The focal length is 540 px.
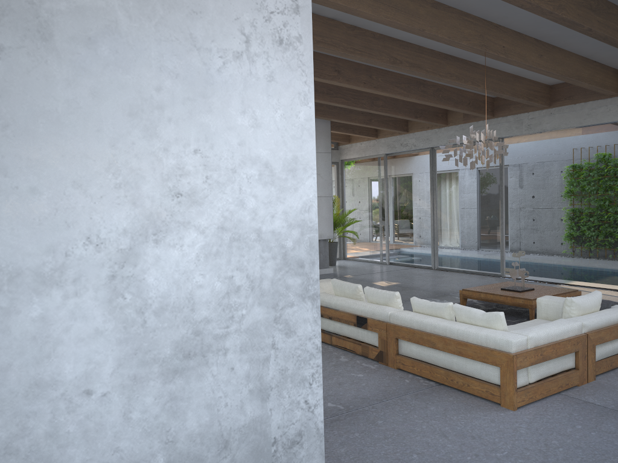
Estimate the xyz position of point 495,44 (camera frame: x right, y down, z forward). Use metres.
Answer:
(2.34, -2.34, 6.71)

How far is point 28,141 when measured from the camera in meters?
1.36

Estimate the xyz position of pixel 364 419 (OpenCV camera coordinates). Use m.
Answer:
(0.40, 1.36, 3.86)

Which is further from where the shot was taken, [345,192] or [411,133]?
[345,192]

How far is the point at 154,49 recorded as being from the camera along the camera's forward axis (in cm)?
153

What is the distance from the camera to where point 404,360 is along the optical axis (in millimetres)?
4894

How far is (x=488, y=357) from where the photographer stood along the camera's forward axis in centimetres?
411

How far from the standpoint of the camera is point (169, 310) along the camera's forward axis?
1.58 metres

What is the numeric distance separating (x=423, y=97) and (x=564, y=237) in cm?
666

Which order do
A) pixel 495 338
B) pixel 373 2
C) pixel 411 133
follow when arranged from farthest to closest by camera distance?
pixel 411 133, pixel 373 2, pixel 495 338

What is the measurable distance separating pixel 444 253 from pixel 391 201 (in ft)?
6.76

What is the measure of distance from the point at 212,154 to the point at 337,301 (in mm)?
4320

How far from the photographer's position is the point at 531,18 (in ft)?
21.4

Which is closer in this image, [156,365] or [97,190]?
[97,190]

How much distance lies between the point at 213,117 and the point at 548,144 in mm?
14190

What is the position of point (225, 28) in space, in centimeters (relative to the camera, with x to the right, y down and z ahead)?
(-26, -63, 165)

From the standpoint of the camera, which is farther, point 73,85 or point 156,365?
point 156,365

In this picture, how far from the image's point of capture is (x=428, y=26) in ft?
19.9

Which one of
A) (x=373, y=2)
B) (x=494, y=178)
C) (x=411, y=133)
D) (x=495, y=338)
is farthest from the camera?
(x=411, y=133)

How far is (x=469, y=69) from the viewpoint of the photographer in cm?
819

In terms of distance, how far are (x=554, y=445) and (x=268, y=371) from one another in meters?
2.50

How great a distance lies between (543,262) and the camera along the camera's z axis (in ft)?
43.5

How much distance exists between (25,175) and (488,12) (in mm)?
6288
